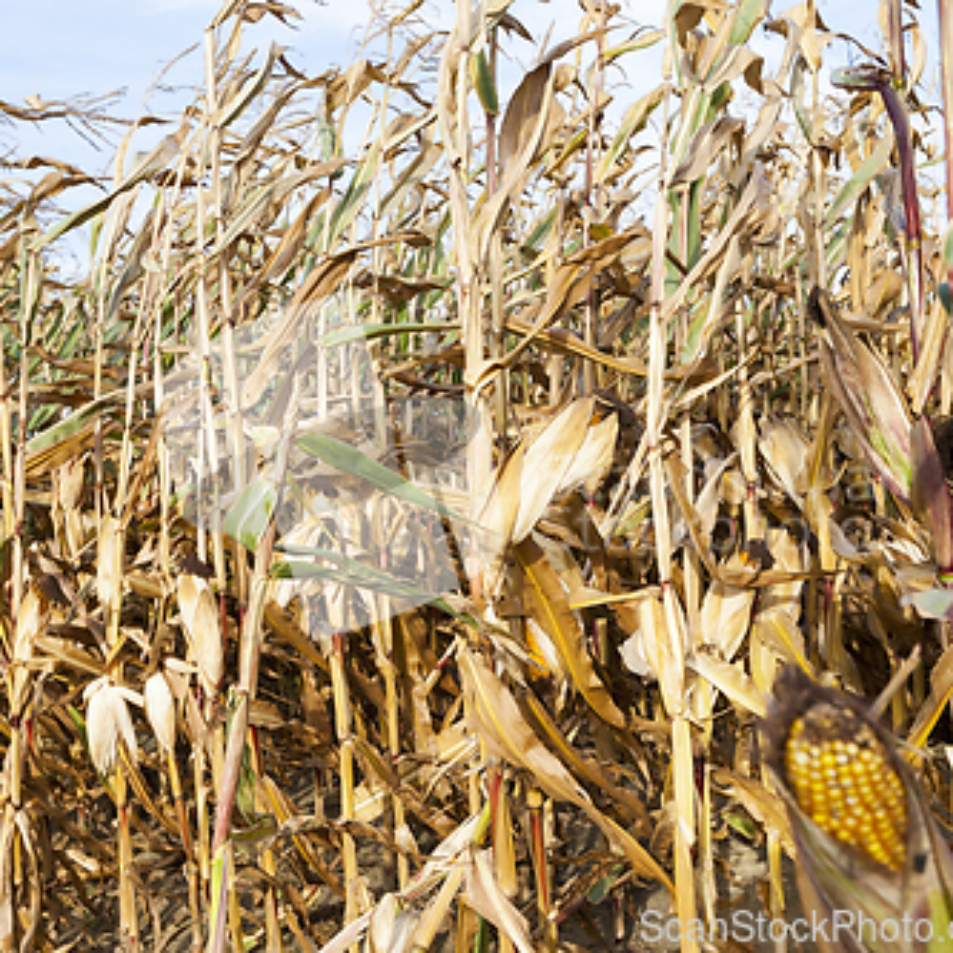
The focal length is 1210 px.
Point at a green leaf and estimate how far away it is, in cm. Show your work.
Position in the image: (379, 330)
Edge pixels: (321, 336), (456, 324)
Apparent span = sqrt((456 - 321)^2 + (336 - 324)^2) = 136 px
True span: about 16.5 cm
Distance from the camera = focal length * true span / apparent span = 1210 * 16.5 / 136 = 146.8 cm
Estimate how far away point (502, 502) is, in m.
1.36
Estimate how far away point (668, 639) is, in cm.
140.7
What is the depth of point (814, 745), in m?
0.86
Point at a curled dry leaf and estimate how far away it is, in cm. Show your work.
Position in the image: (201, 628)
Edge pixels: (190, 576), (216, 688)
Apparent span = sqrt((216 - 190)^2 + (688 - 576)^2) = 115 px
True span: about 15.5 cm
Distance from the camera = focal length * true span / apparent span = 1210 * 15.5 / 115 = 163.1 cm
